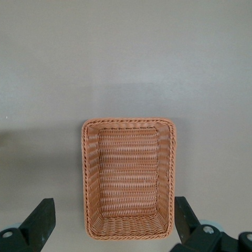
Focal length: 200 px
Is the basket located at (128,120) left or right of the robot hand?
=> With the gripper as reference, the basket located at (128,120) sits to the right.
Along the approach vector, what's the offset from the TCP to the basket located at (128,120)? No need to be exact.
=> The forward offset of the basket located at (128,120) from the gripper's fingertips along the gripper's pointing direction is 37 centimetres.
